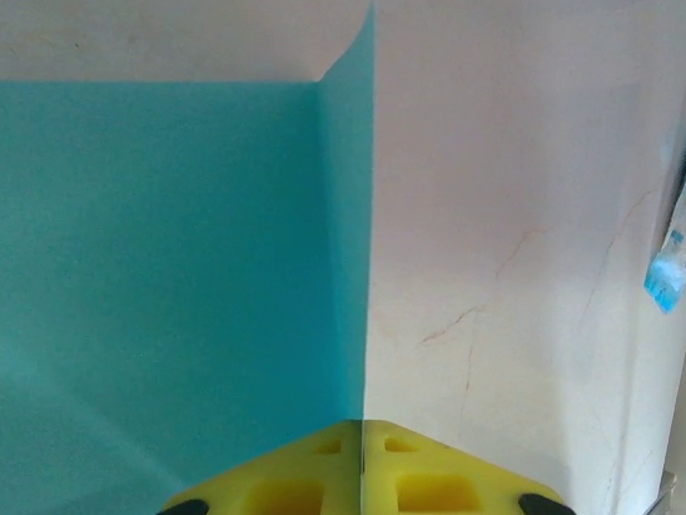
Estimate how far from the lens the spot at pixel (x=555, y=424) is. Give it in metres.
0.297
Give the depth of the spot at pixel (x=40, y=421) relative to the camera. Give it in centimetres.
10.2
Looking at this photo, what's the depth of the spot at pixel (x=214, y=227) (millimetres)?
123
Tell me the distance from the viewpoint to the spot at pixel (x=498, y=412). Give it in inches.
9.6
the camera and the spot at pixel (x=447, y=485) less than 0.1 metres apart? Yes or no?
yes
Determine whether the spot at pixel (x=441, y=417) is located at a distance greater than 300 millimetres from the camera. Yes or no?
no
